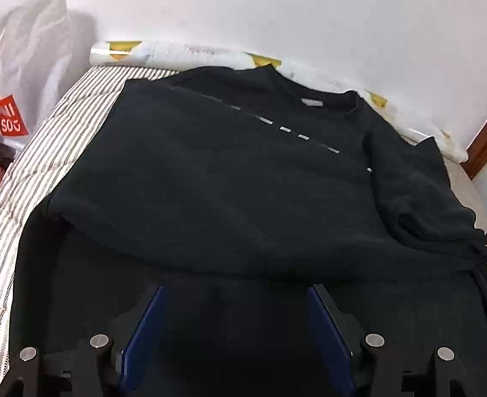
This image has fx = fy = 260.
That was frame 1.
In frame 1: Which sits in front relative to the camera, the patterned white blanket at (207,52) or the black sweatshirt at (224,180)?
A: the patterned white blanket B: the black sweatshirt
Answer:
B
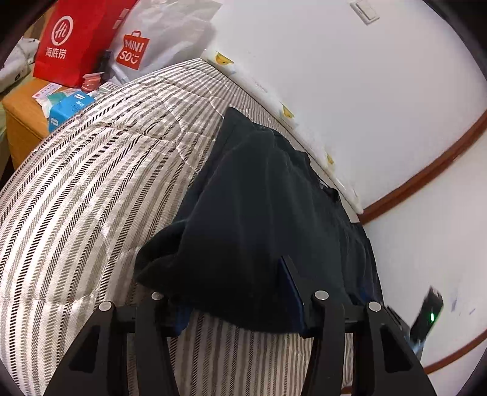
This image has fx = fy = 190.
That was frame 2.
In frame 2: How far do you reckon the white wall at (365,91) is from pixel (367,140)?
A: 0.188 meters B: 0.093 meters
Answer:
A
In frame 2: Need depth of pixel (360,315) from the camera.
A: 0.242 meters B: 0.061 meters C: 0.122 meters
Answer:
B
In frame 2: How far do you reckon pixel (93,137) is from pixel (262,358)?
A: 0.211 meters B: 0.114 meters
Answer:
A
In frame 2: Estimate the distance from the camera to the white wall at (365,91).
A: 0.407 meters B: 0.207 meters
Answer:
A
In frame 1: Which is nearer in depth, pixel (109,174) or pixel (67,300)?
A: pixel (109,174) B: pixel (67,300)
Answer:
B
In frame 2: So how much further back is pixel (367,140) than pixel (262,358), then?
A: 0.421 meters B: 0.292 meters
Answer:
A
